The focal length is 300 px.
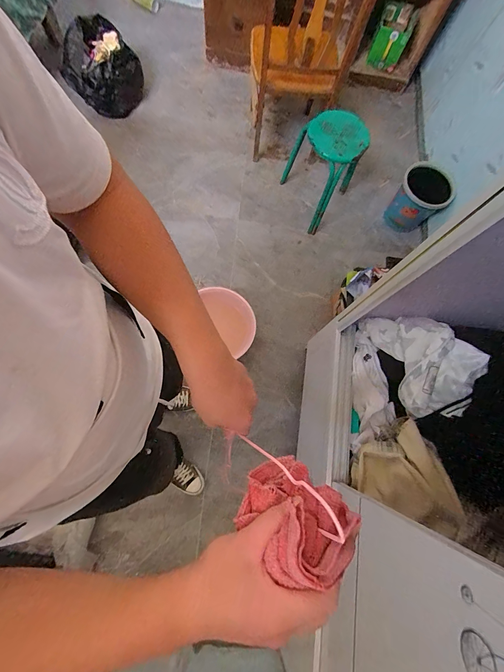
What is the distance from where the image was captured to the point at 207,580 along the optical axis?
26.4 cm

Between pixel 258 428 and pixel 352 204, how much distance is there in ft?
4.133

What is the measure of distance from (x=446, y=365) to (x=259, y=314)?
0.866m

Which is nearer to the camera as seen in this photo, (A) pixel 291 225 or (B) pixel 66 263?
(B) pixel 66 263

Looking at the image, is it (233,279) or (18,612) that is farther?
(233,279)

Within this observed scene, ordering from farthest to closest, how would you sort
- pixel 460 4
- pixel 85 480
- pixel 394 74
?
pixel 394 74 → pixel 460 4 → pixel 85 480

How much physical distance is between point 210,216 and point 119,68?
2.801 ft

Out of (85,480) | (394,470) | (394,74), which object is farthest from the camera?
(394,74)

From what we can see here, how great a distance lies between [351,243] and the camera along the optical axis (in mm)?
1612

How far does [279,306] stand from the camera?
1.512 meters

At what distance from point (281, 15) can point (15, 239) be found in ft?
5.727

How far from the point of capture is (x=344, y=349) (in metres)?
1.017

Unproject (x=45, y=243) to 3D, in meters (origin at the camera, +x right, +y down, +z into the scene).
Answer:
(-0.160, -0.072, 0.234)

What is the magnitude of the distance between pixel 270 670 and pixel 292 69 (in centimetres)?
220.1

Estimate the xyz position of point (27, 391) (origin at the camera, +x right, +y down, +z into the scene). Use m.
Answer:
(-0.174, 0.043, 0.234)

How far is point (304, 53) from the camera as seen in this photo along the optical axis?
1.238 m

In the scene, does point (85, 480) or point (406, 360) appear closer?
point (85, 480)

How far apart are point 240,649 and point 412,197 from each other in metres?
1.984

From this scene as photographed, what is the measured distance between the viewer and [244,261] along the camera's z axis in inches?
60.90

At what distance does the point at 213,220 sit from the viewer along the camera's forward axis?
1.580m

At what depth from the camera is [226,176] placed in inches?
65.62

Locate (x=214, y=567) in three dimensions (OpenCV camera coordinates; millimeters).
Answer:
(-33, 208, 271)

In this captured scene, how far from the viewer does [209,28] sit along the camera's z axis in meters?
1.649
